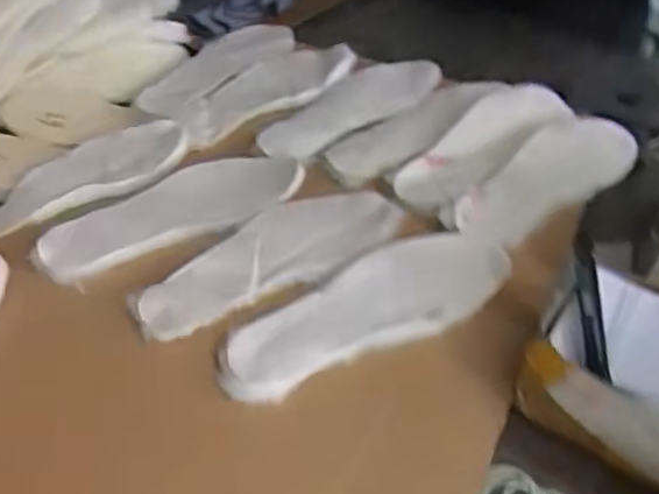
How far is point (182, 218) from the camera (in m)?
0.651
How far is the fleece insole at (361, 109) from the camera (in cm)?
82.8
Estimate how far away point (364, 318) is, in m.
0.579
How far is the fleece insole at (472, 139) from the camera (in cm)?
75.1
